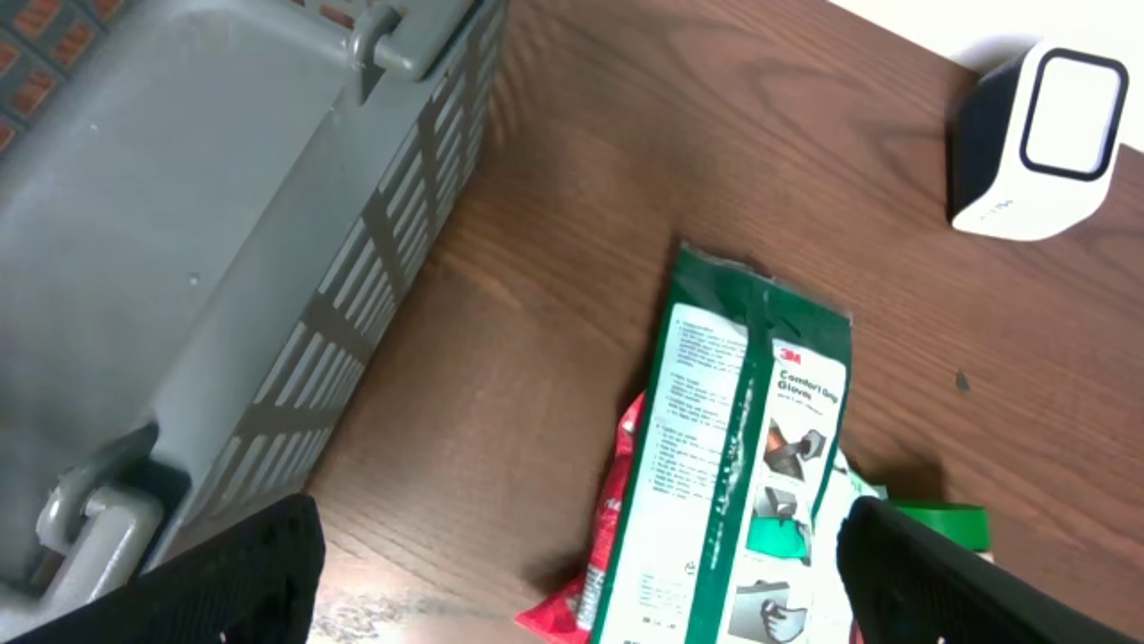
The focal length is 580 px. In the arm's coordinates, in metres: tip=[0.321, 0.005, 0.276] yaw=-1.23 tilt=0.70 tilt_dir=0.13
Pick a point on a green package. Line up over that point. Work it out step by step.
Green package: pixel (708, 582)
Going straight down, the gripper lands at: (494, 474)
Error right in the picture ≈ 0.122 m
Error up in the picture ≈ -0.058 m
Picture right, in the arm's axes = (cos(yaw), sin(yaw)) = (cos(-1.23), sin(-1.23)) = (0.334, -0.942)
Picture up, in the arm's axes = (-sin(yaw), cos(yaw)) = (0.942, 0.334)
Move = error right × picture right + error up × picture up = 0.122 × (0.334, -0.942) + (-0.058) × (0.942, 0.334) = (-0.014, -0.134) m
New position = tip + move = (0.321, 0.005) + (-0.014, -0.134) = (0.307, -0.129) m
Distance to move = √((-0.014)² + (-0.134)²) = 0.135 m
Lined up before the move (within 0.02 m)? 0.135 ≥ 0.02, so no
